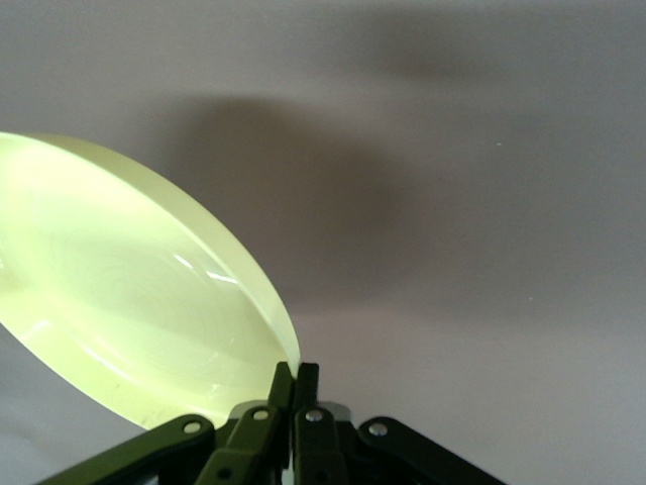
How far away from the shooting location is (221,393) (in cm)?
19.9

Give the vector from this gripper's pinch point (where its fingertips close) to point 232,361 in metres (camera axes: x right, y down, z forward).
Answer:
(-0.034, -0.004, 0.023)

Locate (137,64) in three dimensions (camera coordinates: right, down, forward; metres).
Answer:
(-0.126, -0.121, 0.260)

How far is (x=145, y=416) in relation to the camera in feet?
0.656

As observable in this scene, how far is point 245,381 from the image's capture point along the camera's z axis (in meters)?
0.190

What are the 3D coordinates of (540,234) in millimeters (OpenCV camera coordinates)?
(154, -7, 278)

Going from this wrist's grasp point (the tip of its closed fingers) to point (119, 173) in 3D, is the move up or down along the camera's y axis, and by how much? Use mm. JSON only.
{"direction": "up", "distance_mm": 82}

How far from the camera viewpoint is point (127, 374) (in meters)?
0.209

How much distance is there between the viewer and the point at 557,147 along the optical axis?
24.5cm

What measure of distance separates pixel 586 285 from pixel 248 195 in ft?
0.871

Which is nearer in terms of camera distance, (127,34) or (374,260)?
(127,34)

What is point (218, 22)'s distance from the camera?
239 mm

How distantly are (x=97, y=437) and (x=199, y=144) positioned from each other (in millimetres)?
478

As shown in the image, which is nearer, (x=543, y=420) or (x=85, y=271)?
(x=85, y=271)

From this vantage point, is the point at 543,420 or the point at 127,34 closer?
the point at 127,34

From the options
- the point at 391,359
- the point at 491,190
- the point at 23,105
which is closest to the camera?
the point at 491,190

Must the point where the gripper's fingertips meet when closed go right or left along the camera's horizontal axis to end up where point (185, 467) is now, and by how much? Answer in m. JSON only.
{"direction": "left", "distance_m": 0.027}

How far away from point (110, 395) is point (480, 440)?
1.207 feet

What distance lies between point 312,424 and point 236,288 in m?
0.064

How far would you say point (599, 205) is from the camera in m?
0.260

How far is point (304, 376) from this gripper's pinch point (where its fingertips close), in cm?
2.1

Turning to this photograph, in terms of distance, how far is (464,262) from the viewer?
0.300 meters

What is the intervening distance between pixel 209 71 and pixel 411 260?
0.197 meters

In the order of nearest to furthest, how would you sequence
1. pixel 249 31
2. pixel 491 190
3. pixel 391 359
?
1. pixel 249 31
2. pixel 491 190
3. pixel 391 359

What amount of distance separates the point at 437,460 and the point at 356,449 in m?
0.023

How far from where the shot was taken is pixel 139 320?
0.188m

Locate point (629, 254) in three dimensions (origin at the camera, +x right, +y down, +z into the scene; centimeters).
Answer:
(21.5, 0.7, 27.4)
